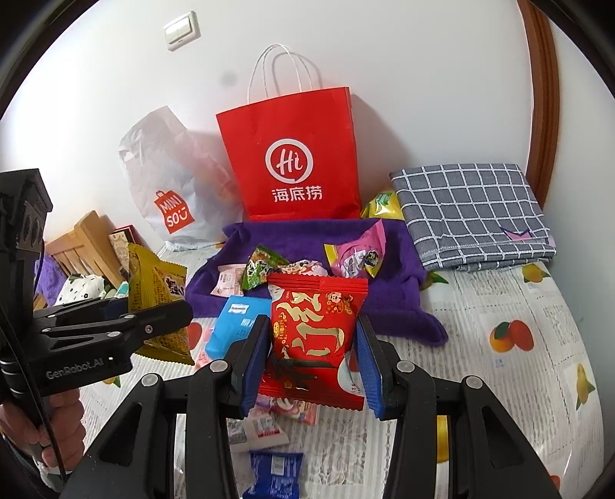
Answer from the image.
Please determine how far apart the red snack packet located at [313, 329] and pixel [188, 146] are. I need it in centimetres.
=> 44.2
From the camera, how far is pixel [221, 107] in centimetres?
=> 40.7
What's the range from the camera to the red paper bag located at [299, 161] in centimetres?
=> 37.3
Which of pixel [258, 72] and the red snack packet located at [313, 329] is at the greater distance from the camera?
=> pixel [258, 72]
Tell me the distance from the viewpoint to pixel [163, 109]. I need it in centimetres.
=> 31.9
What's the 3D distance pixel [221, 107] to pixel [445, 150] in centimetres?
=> 49.2
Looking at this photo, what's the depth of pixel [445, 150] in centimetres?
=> 41.0
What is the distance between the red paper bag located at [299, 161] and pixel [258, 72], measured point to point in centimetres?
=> 22.8
